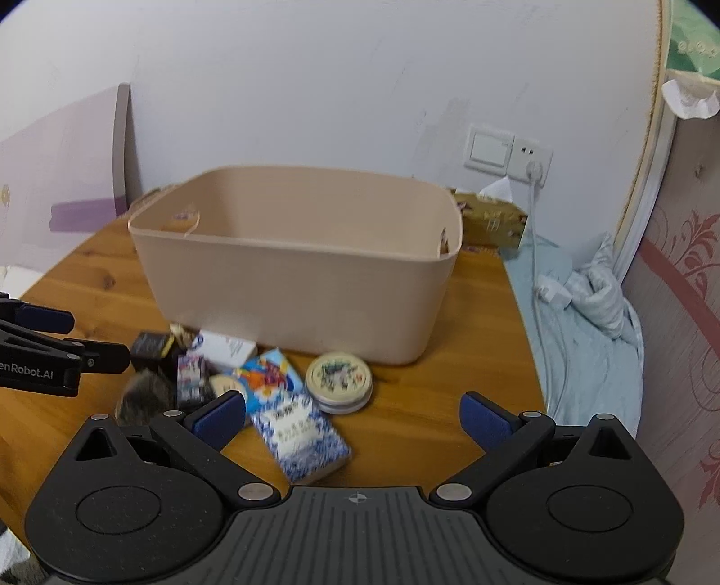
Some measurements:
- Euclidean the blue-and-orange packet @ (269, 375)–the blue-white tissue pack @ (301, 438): 6.3 centimeters
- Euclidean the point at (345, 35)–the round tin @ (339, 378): 60.1 centimeters
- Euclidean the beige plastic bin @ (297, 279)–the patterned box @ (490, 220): 36.2 centimeters
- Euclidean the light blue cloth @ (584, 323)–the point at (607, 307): 5.2 centimeters
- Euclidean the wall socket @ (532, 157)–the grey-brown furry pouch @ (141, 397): 71.1 centimeters
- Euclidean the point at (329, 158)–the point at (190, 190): 35.8 centimeters
